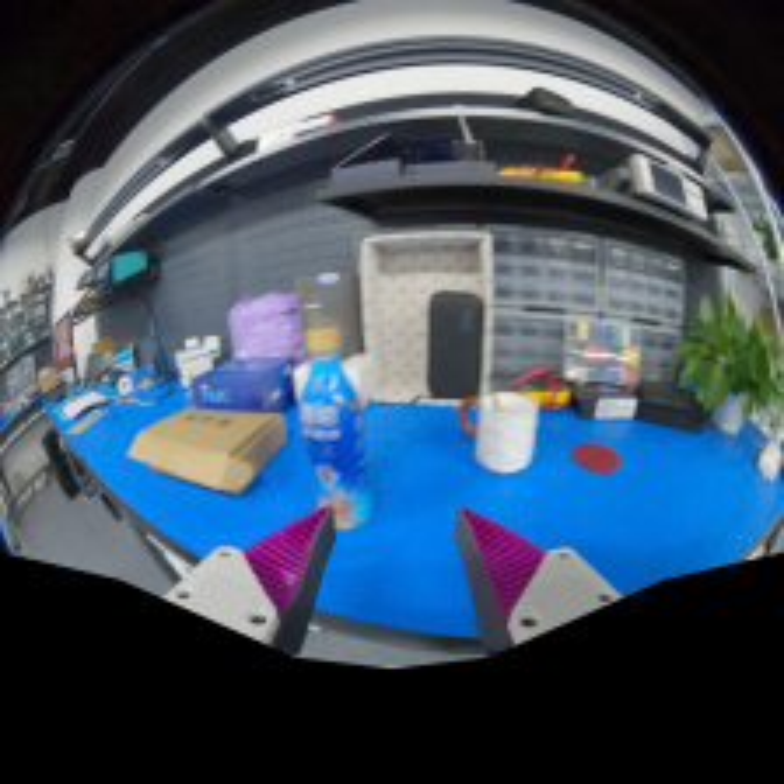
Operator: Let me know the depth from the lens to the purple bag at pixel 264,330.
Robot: Somewhere near 71.3 centimetres.
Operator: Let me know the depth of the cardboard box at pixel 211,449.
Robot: Somewhere near 32.1 centimetres.
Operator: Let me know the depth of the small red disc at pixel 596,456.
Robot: Somewhere near 35.5 centimetres.
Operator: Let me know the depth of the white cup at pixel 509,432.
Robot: Somewhere near 33.7 centimetres.
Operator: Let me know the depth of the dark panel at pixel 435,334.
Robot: Somewhere near 56.2 centimetres.
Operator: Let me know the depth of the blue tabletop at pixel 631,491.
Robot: Somewhere near 27.1 centimetres.
